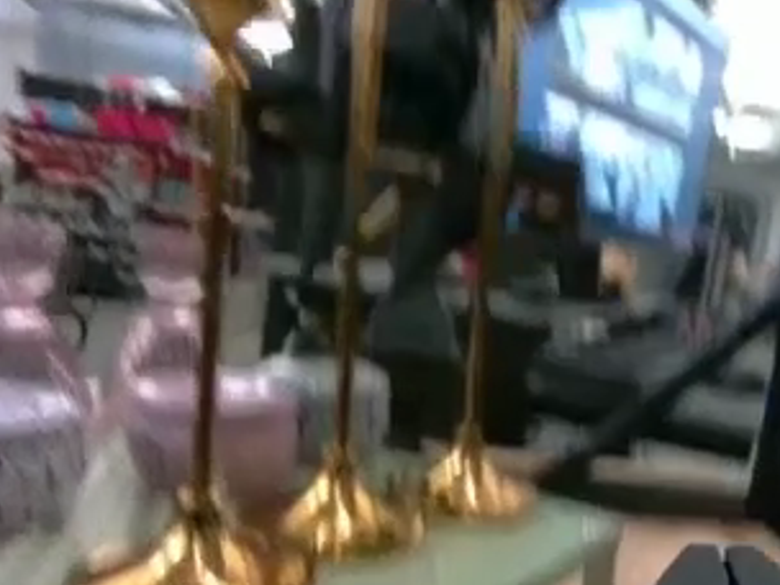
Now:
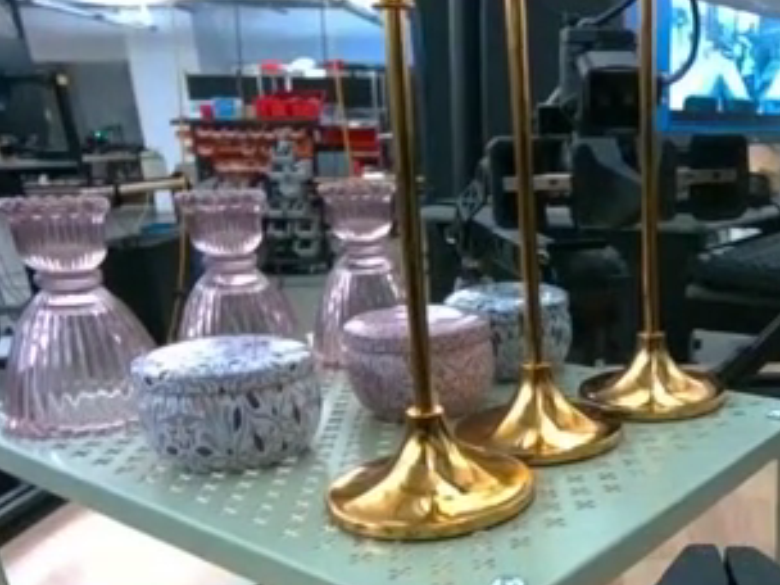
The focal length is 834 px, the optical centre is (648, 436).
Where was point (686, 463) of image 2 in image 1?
[484, 569]
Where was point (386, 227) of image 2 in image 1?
[193, 279]
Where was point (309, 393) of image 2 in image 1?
[70, 456]
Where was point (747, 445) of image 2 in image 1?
[553, 554]
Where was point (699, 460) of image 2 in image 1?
[499, 567]
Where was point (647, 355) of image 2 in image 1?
[463, 448]
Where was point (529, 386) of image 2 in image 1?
[329, 471]
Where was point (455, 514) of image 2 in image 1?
out of view
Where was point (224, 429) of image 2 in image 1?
out of view
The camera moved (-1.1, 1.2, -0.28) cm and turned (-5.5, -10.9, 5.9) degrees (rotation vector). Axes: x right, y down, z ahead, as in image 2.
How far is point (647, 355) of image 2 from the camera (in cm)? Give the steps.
Match in image 1: (463, 448)
Lens distortion: small
Without the rotation = (463, 448) rotated by (5.5, 10.9, -5.9) degrees = (622, 379)
Disparity in x = 622 - 647 = -25 px
Pixels from centre = 622 - 648 = -26 px
Depth = (focal length * move right - pixels from centre * move ahead) / disparity = (834 * (-1.1) - (-26) * (-0.28)) / (-25) = (-917.4 - 7.28) / (-25) = -924.68 / (-25) = 37.0 cm
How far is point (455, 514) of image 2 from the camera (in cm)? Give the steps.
Match in image 1: out of view, so can't triangulate
Depth: about 25.3 cm
